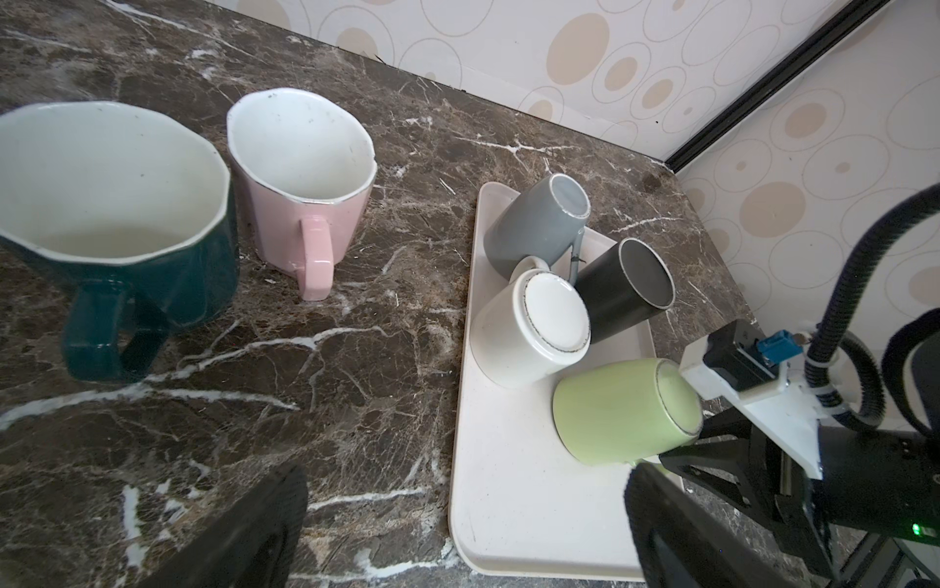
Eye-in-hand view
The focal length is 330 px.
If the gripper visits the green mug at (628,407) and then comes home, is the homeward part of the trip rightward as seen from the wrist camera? no
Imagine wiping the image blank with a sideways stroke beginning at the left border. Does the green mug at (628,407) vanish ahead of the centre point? no
